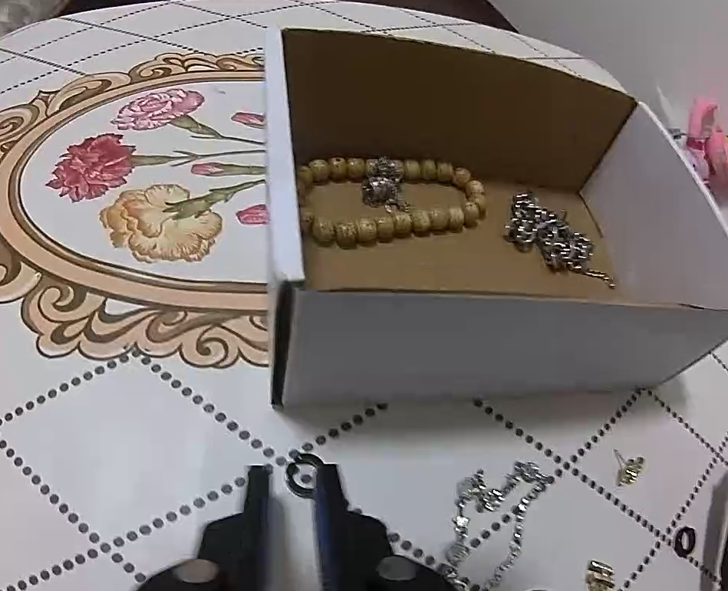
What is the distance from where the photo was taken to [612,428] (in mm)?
174

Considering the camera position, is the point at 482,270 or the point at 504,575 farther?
the point at 482,270

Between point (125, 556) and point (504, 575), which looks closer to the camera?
point (125, 556)

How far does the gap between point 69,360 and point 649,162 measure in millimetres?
266

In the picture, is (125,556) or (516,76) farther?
(516,76)

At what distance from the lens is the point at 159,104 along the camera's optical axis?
8.97 inches

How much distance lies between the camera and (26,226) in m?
0.170

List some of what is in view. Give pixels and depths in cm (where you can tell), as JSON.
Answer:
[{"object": "silver chain", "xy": [550, 235]}, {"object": "white cardboard box", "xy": [510, 355], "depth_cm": 13.4}, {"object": "small black ring", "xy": [304, 477]}, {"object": "wooden bead bracelet", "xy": [387, 202]}]

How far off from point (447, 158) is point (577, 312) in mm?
128

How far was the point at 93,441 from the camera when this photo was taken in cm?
13.0

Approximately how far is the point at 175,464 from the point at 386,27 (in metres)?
0.334

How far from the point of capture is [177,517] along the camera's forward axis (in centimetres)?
12.4

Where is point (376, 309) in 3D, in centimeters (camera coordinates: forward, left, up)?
(10.2, -0.3, -0.3)

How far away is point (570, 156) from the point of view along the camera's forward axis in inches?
8.86

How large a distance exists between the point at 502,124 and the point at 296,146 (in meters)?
0.096

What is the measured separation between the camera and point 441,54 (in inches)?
6.79

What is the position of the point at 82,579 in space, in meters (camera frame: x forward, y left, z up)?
(0.105, 0.083, -0.086)

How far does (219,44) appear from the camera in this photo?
0.896 feet
